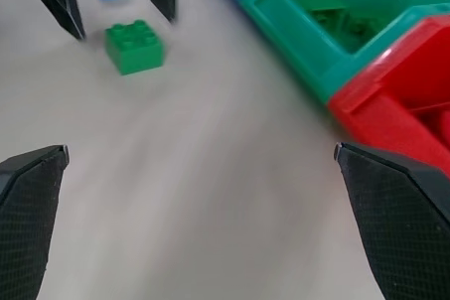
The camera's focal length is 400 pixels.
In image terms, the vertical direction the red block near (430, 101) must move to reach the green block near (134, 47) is up.
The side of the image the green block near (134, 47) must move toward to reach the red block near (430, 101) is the right.
